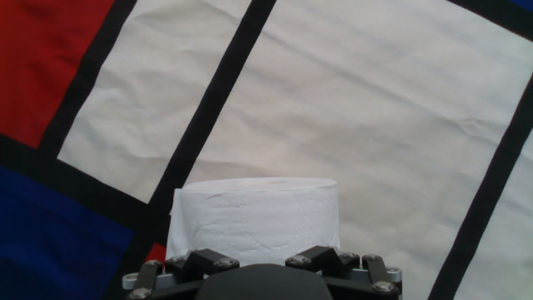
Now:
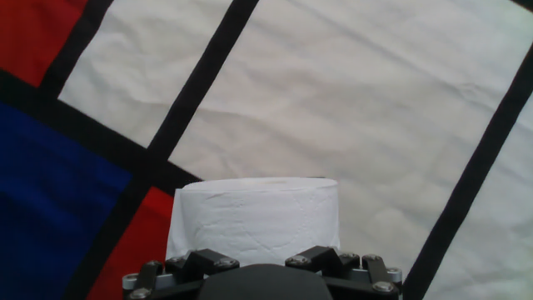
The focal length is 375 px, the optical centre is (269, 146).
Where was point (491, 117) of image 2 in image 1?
[494, 151]
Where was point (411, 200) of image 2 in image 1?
[418, 241]
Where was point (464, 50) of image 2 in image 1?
[463, 85]
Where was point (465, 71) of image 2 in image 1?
[465, 106]
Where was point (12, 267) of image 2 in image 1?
out of view
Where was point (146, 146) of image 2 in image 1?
[147, 201]
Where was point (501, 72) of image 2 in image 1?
[502, 105]
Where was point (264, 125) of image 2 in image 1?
[264, 172]
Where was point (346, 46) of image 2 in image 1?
[343, 88]
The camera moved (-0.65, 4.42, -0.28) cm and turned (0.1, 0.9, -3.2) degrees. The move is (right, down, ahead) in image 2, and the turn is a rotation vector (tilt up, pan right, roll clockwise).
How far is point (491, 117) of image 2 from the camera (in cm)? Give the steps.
Match in image 1: (494, 151)
Lens distortion: small
Corrected for the turn = (494, 151) rotated by (-0.1, -0.9, 3.2) degrees = (485, 164)
Parallax in y = 164 - 117 = 47 px
Pixels from centre = 164 - 146 = 18 px
Depth = (focal length * move down - pixels from centre * move ahead) / parallax = (375 * 4.42 - 18 * (-0.28)) / 47 = (1657.5 - (-5.04)) / 47 = 1662.54 / 47 = 35.4 cm
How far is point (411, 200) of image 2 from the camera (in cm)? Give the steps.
Match in image 1: (418, 241)
Lens distortion: small
Corrected for the turn = (418, 241) rotated by (-0.1, -0.9, 3.2) degrees = (406, 249)
Parallax in y = 249 - 200 = 49 px
Pixels from centre = 249 - 146 = 103 px
Depth = (focal length * move down - pixels from centre * move ahead) / parallax = (375 * 4.42 - 103 * (-0.28)) / 49 = (1657.5 - (-28.84)) / 49 = 1686.34 / 49 = 34.4 cm
